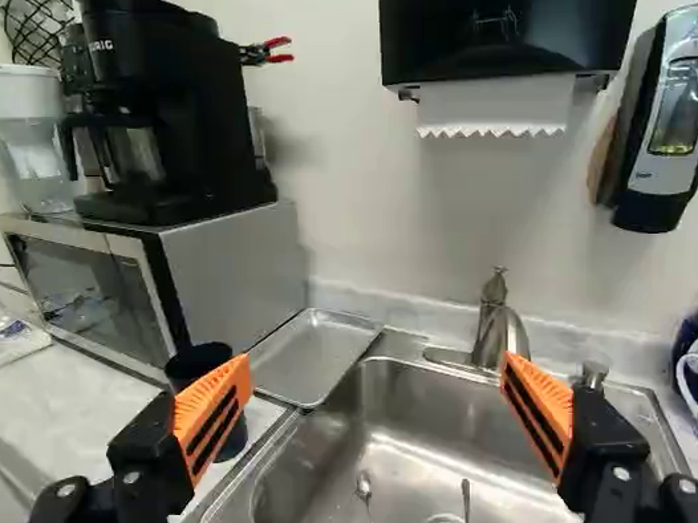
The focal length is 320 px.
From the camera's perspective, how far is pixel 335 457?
588 millimetres

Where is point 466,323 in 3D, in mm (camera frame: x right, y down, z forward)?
(263, 139, 673)

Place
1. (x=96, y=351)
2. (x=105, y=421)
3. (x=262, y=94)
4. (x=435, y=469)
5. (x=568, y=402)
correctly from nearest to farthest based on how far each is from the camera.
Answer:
1. (x=568, y=402)
2. (x=105, y=421)
3. (x=435, y=469)
4. (x=96, y=351)
5. (x=262, y=94)

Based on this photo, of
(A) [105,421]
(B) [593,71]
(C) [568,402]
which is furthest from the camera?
(A) [105,421]

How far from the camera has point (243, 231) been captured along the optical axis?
2.012 ft

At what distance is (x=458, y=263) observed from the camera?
673mm

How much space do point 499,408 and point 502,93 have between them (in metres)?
0.520

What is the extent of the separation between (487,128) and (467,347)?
0.445 m

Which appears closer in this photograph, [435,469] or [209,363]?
[209,363]

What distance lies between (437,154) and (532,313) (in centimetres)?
38.6

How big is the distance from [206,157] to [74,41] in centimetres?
24.4

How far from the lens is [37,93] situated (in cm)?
57.7

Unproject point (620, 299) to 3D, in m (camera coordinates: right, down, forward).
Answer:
(0.513, 0.070, 0.543)

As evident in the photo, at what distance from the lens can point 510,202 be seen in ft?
1.943

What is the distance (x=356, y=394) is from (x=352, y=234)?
373 millimetres

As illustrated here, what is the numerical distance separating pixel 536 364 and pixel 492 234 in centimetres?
28.1

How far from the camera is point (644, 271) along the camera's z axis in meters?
0.514

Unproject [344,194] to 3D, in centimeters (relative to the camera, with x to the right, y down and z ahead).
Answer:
(-0.9, -15.4, 75.4)

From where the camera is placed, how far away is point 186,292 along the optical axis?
1.681 ft

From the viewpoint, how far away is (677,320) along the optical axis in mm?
505

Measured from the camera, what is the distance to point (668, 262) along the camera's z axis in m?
0.492

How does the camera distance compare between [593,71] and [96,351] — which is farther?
[96,351]

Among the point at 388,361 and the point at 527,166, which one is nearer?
the point at 527,166
